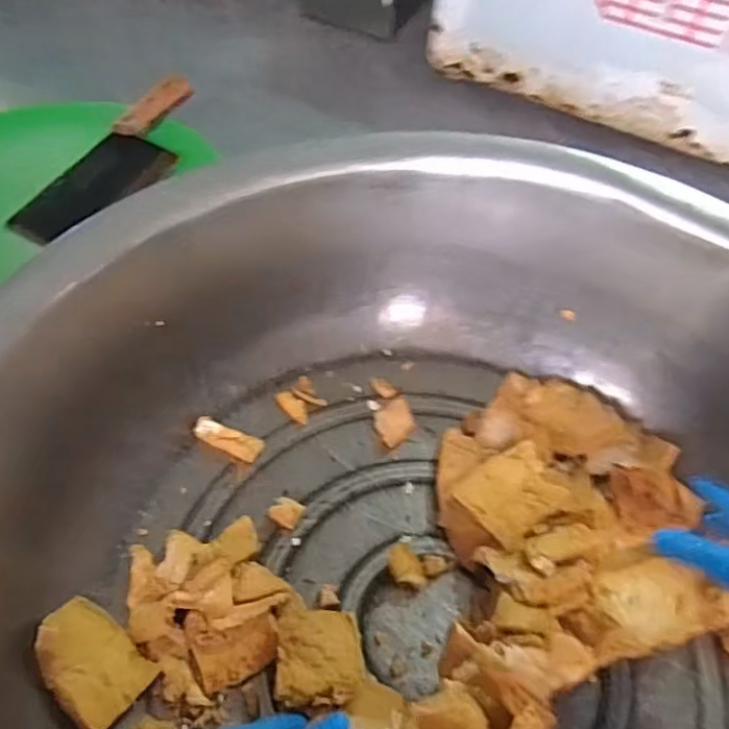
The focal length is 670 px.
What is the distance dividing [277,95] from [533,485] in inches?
80.50

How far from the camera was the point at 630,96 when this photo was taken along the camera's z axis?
2221 mm

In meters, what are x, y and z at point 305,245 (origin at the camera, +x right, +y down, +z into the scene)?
(-0.055, -0.107, 0.611)

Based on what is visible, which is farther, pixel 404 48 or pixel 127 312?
pixel 404 48

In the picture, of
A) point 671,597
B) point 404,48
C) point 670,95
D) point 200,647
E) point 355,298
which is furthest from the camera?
point 404,48

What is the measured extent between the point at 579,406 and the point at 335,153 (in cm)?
190.4

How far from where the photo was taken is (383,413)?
0.639 m

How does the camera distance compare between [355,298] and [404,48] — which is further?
[404,48]

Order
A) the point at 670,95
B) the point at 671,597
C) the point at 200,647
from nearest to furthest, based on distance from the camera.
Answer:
the point at 200,647 < the point at 671,597 < the point at 670,95

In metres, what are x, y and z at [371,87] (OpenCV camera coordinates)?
(0.019, -0.968, 2.410)

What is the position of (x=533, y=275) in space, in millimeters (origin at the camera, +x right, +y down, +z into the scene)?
(159, -83, 654)

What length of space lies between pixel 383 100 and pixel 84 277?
213.4 centimetres

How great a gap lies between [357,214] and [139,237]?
7.80 inches

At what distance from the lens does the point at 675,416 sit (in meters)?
0.636

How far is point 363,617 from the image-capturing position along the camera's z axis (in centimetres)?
53.2

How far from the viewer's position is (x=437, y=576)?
551mm

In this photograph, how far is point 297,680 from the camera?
0.471 m

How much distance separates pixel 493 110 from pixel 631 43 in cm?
48.3

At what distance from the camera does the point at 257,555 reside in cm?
54.4

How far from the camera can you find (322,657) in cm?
47.8

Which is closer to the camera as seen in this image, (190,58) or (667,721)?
(667,721)

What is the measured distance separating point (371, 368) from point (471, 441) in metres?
0.127

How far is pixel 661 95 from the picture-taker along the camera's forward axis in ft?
7.147
